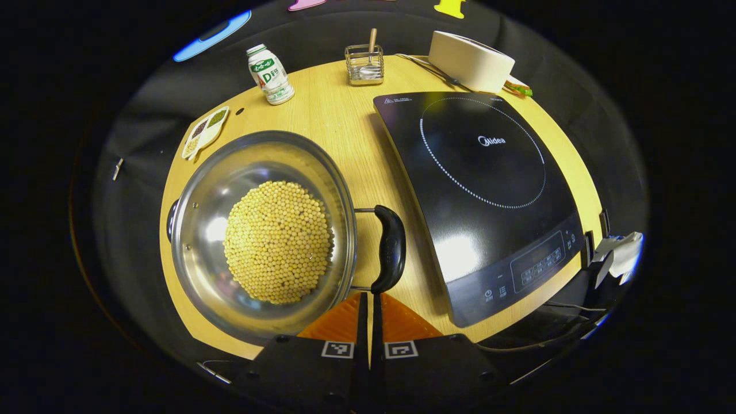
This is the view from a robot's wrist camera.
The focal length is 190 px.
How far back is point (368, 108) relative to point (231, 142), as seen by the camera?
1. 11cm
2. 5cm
1
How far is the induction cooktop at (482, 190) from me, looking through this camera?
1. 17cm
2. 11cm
1
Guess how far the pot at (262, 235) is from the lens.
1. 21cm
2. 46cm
1
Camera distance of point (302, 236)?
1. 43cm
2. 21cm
2
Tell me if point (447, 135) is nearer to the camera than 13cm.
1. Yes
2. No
2
